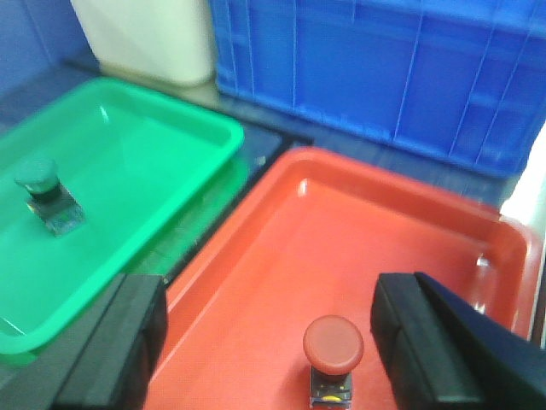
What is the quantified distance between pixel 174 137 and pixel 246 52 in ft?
0.475

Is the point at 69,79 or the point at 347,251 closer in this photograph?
the point at 347,251

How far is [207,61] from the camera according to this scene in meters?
0.616

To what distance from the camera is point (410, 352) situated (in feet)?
0.280

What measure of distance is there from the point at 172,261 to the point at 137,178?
135mm

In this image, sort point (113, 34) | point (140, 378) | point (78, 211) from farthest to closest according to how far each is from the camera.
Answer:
point (113, 34), point (78, 211), point (140, 378)

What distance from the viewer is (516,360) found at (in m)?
0.071

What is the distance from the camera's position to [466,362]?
8.0 centimetres

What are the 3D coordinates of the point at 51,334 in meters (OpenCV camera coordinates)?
(-0.168, 0.110, 0.324)

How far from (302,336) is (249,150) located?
0.827 ft

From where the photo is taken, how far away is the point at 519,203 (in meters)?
0.446

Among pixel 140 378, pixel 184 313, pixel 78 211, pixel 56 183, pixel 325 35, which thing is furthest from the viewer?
pixel 325 35

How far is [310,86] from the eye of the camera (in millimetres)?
535

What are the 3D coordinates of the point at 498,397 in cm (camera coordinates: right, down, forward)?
(3.7, 3.4, 6.9)

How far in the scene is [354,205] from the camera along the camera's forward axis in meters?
0.449

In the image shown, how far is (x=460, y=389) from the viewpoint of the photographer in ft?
0.244

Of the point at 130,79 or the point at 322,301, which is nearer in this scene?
the point at 322,301

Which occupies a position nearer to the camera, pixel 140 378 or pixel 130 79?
pixel 140 378

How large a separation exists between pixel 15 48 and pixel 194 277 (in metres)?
0.492

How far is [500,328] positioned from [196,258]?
31.3 cm

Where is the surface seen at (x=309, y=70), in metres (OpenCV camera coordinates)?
(0.046, -0.149, 0.520)

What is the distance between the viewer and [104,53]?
66.2 cm

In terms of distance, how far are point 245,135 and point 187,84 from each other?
0.150 m
